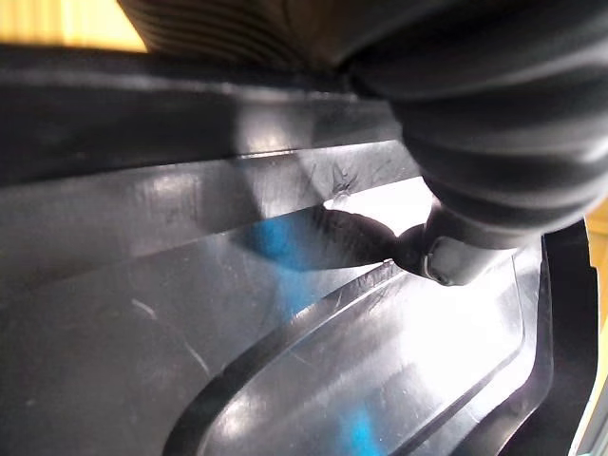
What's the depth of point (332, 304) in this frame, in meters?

Depth: 0.099 m.

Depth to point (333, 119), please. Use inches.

Maybe 2.9 in.

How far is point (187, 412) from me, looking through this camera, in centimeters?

Roughly 9.1 cm.

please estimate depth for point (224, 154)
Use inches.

Close to 2.8 in.

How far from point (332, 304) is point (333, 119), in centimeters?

Around 6.0 cm, point to point.

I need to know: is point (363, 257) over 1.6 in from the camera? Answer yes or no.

Yes.

